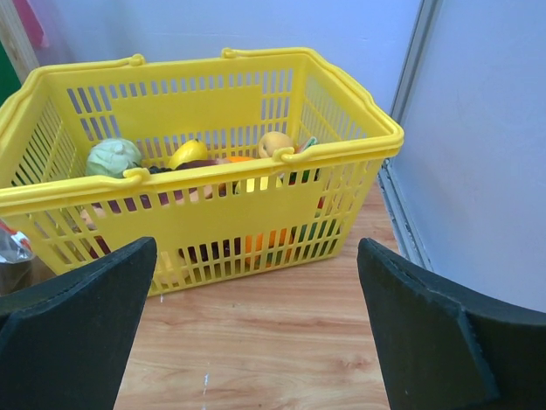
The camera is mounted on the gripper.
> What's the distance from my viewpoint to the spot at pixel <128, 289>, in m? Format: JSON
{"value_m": 0.121}
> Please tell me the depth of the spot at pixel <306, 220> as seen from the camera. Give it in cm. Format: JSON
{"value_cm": 45.1}
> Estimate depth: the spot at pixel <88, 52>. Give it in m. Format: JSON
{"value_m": 0.690}
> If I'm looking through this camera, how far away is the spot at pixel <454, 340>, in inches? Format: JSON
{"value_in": 2.9}
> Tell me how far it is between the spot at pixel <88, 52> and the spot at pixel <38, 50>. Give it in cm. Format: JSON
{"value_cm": 8.9}
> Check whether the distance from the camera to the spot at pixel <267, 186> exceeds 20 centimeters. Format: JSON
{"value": true}
